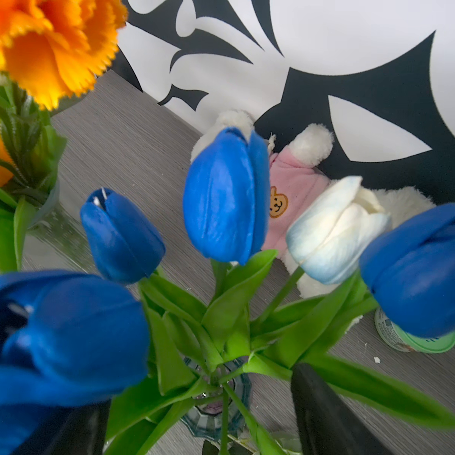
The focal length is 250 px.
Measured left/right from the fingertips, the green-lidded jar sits 229 mm to the right.
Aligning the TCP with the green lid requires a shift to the right.
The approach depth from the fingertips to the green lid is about 140 mm.
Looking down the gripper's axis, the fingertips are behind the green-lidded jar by 153 mm.
